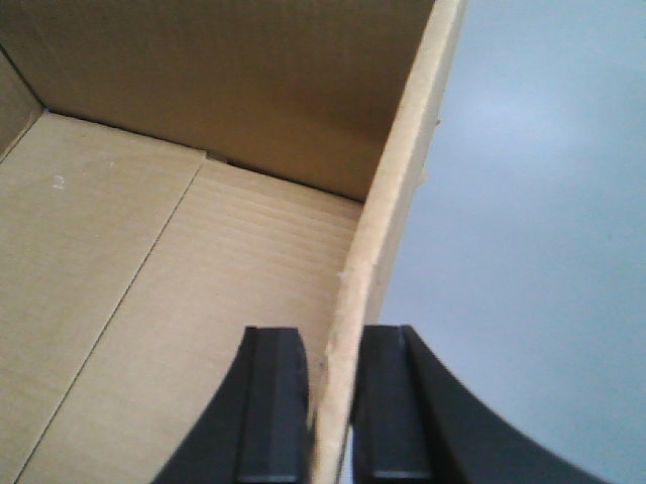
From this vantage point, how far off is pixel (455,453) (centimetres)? 6.8 cm
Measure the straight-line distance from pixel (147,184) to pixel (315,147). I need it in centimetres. 12.8 cm
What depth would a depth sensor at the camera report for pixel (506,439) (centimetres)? 7.0 cm
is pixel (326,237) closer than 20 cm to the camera No
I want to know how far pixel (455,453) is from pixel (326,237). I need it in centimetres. 25.9 cm
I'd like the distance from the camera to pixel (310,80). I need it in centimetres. 25.9 cm
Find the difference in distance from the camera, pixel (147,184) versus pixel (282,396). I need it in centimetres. 26.5 cm
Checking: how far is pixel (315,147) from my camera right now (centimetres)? 30.6 cm
